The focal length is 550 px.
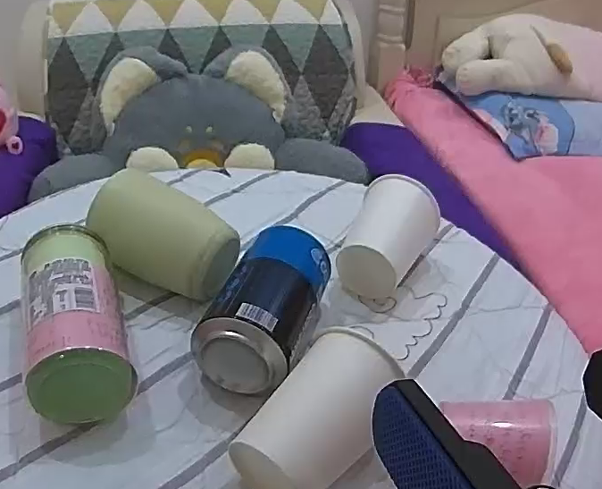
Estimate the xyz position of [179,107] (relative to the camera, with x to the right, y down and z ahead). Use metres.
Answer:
(-0.209, -0.243, 0.939)

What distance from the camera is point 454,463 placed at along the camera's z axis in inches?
3.34

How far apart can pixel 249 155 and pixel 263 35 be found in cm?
28.7

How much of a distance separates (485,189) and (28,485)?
847mm

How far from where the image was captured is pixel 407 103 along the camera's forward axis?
1225mm

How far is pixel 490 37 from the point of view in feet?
3.964

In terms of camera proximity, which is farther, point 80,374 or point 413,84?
point 413,84

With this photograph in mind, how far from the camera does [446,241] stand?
50.0 centimetres

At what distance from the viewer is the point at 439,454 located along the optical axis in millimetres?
88

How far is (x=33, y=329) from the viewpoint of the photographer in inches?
10.93

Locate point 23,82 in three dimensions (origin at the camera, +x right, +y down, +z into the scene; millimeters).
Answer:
(-555, -338, 992)

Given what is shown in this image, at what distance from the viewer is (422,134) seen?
3.642ft

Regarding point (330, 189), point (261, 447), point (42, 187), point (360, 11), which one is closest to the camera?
point (261, 447)

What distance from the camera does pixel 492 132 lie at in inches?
43.51

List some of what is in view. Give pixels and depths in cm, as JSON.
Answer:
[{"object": "green cup", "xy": [160, 233], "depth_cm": 37.5}, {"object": "pink-green can", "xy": [77, 323], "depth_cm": 27.7}, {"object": "plush dog", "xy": [584, 59], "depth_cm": 118.7}, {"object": "blue-black can", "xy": [267, 305], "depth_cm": 31.8}, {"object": "pink cup", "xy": [508, 439], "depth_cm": 25.7}, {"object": "grey plush cat", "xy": [200, 126], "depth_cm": 94.7}]

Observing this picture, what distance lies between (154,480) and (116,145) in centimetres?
77.7

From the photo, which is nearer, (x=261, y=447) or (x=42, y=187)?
(x=261, y=447)

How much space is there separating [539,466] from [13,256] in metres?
0.408
